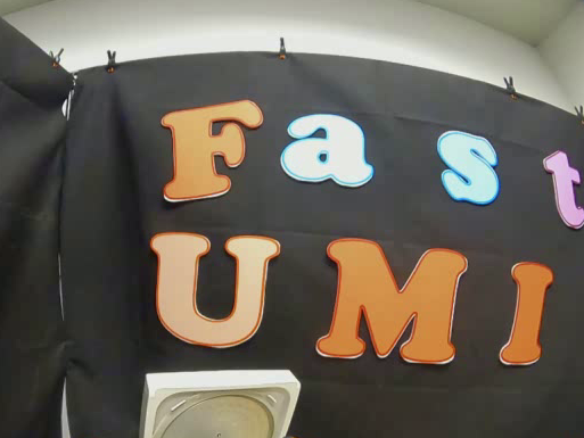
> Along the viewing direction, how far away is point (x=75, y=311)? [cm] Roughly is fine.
84cm.
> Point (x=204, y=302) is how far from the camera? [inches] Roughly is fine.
34in.
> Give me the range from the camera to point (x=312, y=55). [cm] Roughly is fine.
107cm.
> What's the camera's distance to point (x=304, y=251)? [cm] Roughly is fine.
89cm.
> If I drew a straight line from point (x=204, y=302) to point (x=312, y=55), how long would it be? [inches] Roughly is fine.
36in.
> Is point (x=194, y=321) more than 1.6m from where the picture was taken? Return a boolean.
False
